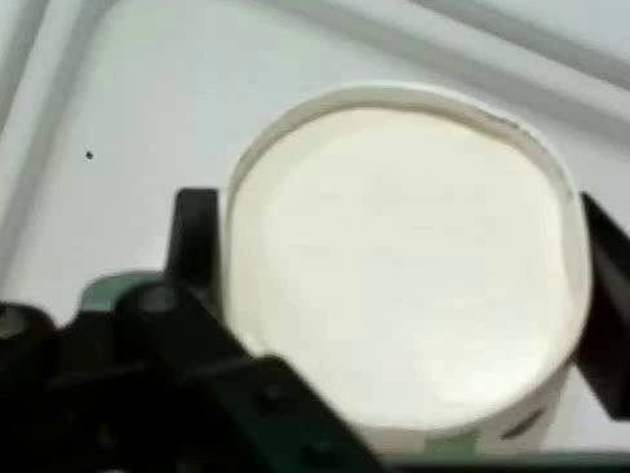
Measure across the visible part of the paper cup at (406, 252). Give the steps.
Physical size ~ 6.2 cm
Edge pixels: (259, 137), (563, 375)
Apparent size = sqrt((563 - 259)**2 + (375 - 137)**2) = 386 px
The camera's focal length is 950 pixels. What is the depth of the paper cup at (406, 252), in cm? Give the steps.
Distance from the camera = focal length * physical size / apparent size = 950 * 6.2 / 386 = 15.3 cm
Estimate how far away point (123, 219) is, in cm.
28.1
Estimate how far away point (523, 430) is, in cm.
14.1
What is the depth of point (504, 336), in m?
0.144
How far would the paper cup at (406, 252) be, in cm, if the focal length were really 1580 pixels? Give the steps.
Distance from the camera = focal length * physical size / apparent size = 1580 * 6.2 / 386 = 25.4 cm
